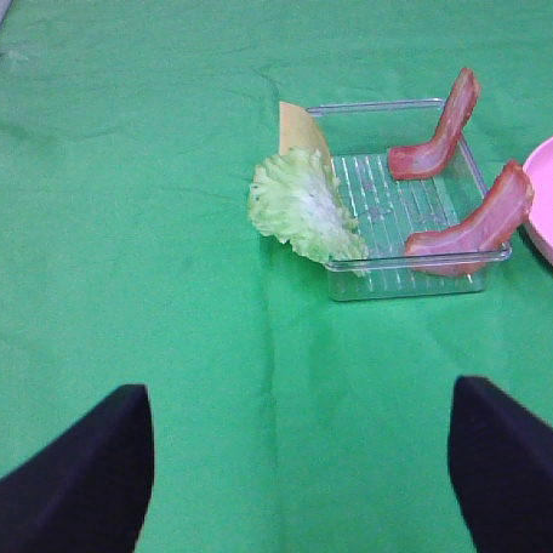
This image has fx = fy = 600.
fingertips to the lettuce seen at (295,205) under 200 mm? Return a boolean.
False

